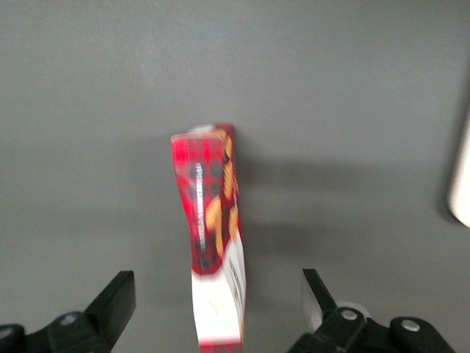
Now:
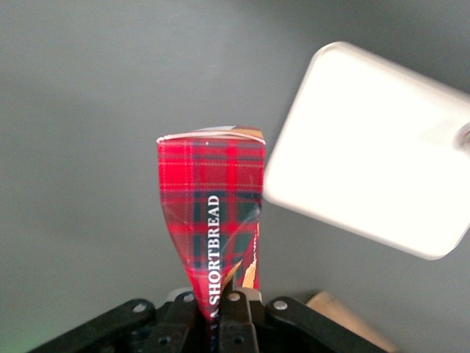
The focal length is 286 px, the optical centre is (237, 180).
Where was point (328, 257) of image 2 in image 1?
out of view
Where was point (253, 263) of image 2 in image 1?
moved
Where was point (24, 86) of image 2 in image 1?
[115, 176]
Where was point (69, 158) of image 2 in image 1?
[188, 247]
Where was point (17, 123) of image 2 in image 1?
[118, 224]
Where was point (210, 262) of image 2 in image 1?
moved
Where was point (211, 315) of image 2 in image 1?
on the gripper
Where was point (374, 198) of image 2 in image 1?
out of view
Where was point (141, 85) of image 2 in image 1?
[259, 127]
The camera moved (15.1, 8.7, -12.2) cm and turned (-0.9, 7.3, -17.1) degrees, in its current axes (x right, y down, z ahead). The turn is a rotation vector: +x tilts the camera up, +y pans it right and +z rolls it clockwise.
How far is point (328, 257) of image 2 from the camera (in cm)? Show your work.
Same point in image 1: out of view, so can't triangulate
Depth by eye ≈ 52.9 cm
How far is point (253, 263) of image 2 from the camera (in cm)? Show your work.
Same point in image 1: it moved, so can't triangulate
Depth by eye ≈ 15.5 cm
